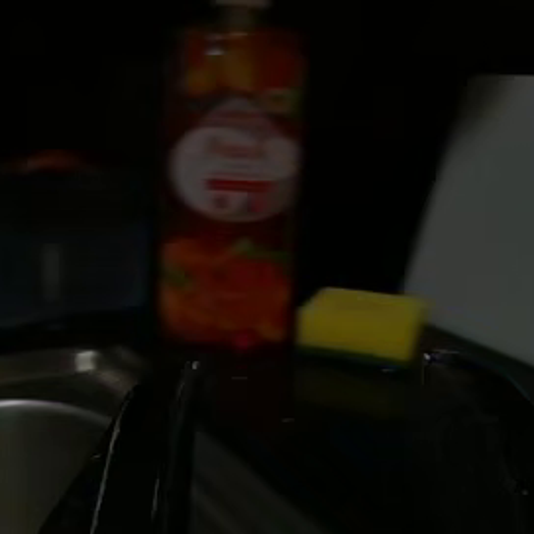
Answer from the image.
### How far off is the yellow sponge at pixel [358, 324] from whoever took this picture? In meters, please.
0.502 m

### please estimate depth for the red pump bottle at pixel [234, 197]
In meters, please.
0.488 m

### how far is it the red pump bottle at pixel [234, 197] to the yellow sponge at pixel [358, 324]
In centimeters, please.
11.2 cm

